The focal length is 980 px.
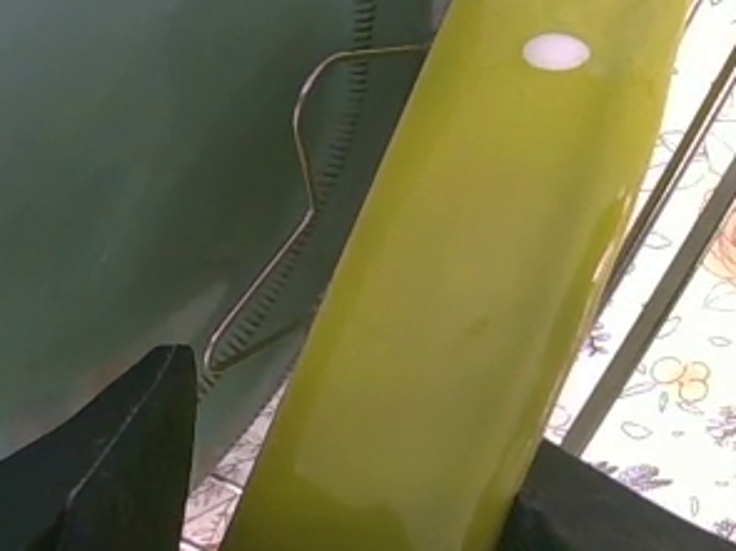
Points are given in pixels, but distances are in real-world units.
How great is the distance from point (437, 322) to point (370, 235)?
1.2 cm

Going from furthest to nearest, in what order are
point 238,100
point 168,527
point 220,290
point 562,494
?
1. point 220,290
2. point 238,100
3. point 168,527
4. point 562,494

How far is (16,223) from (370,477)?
10.2cm

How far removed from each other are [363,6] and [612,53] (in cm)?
13.0

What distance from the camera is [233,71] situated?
20.3cm

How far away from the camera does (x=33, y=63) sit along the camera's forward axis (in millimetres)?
153

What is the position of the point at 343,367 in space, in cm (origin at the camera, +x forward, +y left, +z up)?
(10.0, 0.3, -0.9)

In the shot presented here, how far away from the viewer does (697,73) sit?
0.859 ft

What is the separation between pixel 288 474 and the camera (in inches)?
3.95

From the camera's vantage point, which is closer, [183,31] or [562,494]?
[562,494]

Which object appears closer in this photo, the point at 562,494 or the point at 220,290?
the point at 562,494

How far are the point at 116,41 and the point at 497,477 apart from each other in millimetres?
110

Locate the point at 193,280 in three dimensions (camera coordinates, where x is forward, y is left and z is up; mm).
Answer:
(246, 44, -1)

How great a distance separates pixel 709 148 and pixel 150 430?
205 mm

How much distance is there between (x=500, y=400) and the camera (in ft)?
0.32

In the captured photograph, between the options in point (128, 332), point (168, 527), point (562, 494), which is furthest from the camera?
point (128, 332)

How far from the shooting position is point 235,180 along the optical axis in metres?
0.23

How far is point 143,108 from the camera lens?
0.609ft

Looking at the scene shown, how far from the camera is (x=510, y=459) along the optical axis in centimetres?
9.4

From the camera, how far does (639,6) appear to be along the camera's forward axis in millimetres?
103

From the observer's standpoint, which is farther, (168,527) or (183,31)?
(183,31)

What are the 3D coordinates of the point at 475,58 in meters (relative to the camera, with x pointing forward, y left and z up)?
(0.105, -0.011, 0.023)

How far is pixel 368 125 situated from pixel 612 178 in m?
0.16
